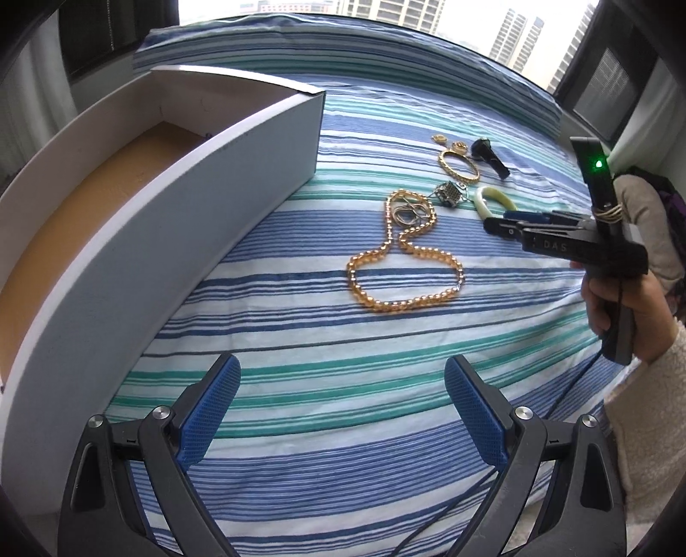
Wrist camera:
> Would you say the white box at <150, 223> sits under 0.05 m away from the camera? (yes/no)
no
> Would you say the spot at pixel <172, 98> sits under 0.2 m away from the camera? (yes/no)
no
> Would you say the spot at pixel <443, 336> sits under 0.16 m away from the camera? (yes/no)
no
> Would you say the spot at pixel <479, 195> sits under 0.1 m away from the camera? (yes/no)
no
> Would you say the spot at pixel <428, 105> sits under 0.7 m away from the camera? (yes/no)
yes
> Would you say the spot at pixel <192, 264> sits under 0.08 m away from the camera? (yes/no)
no
